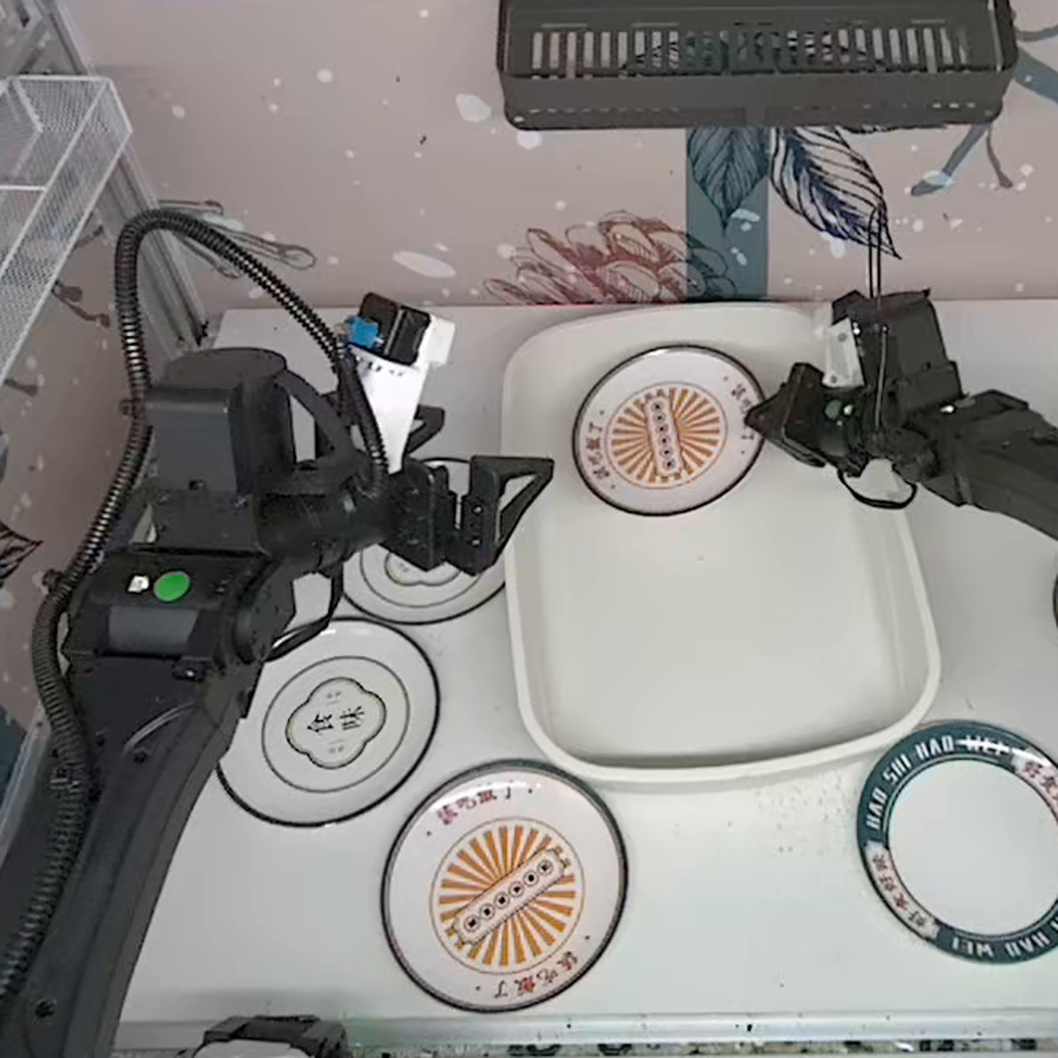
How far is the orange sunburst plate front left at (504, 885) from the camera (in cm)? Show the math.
Physical size ≈ 18.2 cm
Opposite edges: (381, 885), (626, 885)
Apparent size = 626 - 381 = 245 px
Focal length ≈ 1160 px
Distance from the camera = focal length × physical size / apparent size = 1160 × 18.2 / 245 = 86.2 cm
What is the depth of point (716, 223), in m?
1.198
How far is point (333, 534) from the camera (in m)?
0.616
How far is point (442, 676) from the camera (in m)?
0.959
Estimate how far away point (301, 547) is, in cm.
60.3
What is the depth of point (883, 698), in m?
0.950
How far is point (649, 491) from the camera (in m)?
1.021
